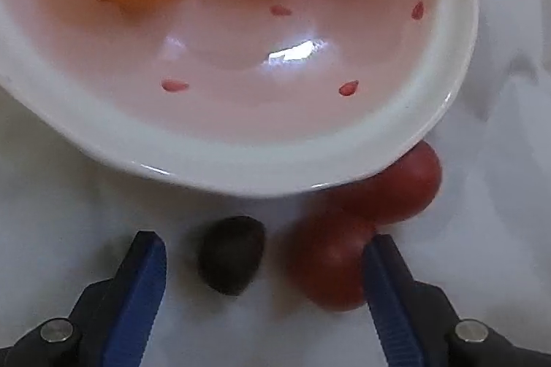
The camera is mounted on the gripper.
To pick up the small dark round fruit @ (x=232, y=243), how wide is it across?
1.7 centimetres
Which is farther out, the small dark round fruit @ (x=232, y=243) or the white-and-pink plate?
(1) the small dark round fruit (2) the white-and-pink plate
2
